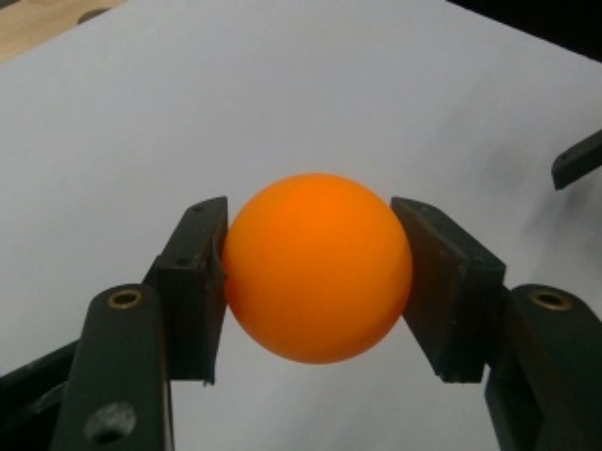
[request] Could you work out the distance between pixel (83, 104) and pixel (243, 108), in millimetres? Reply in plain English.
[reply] The distance from pixel (83, 104) to pixel (243, 108) is 119 millimetres.
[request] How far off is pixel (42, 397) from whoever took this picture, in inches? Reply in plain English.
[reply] Pixel (42, 397) is at a depth of 2.5 inches.
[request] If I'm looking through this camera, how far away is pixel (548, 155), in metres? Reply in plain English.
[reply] The distance between the lens and pixel (548, 155) is 0.328 metres.
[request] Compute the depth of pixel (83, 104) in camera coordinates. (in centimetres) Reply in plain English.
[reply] The estimated depth of pixel (83, 104) from the camera is 29.0 centimetres.
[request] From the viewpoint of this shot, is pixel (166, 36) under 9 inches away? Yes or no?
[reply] no
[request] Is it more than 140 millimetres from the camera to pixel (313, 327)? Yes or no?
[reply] no
